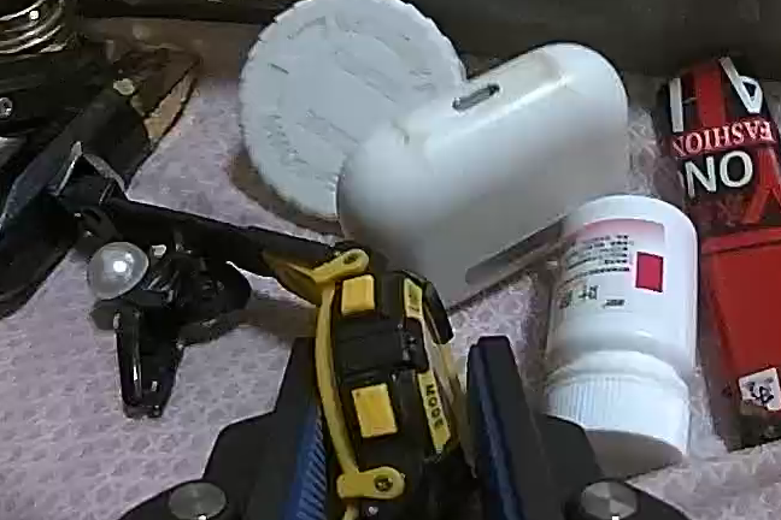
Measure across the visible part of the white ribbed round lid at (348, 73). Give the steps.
Physical size ~ 4.8 cm
Edge pixels: (255, 172), (412, 7)
Size in pixels = sqrt((412 - 255)**2 + (172 - 7)**2) = 228 px
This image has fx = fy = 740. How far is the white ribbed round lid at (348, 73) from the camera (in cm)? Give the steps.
Distance = focal length * physical size / size in pixels = 740 * 4.8 / 228 = 15.6 cm
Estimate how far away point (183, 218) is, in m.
0.143
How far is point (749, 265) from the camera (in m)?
0.126
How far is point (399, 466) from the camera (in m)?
0.092
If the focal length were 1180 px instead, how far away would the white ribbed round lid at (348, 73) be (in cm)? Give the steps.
Distance = focal length * physical size / size in pixels = 1180 * 4.8 / 228 = 24.8 cm
